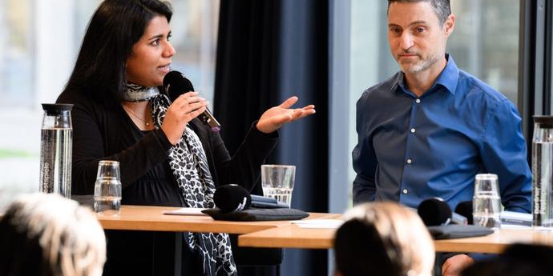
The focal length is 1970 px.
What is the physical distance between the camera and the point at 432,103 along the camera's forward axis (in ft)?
20.5

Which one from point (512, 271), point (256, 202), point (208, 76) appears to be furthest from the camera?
point (208, 76)

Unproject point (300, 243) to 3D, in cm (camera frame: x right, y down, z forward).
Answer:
(6, 25, 474)

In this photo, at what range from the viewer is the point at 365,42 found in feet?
27.8

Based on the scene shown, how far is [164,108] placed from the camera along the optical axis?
686 centimetres

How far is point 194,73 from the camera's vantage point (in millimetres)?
9977

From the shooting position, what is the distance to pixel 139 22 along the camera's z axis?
6.78 m

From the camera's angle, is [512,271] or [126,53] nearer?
[512,271]

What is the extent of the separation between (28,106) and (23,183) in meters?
0.44

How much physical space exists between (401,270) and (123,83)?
147 inches

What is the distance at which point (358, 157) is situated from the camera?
6.60 m

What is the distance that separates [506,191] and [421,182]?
0.27 metres

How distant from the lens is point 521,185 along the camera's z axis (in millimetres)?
5963

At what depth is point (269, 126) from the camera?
6516 millimetres

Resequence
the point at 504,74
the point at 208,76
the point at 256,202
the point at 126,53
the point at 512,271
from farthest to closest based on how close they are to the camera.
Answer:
the point at 208,76, the point at 504,74, the point at 126,53, the point at 256,202, the point at 512,271

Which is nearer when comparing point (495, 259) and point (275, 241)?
point (495, 259)

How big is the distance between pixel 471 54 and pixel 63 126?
2.62 metres

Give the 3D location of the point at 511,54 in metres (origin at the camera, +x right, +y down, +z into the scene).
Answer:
(0.94, -0.33, 7.89)

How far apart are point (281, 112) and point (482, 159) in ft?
2.46

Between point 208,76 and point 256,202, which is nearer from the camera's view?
point 256,202

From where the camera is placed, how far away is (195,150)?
677 centimetres

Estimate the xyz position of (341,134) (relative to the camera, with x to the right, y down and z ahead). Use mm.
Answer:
(277, -14, 8452)

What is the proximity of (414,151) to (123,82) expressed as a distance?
3.62 feet
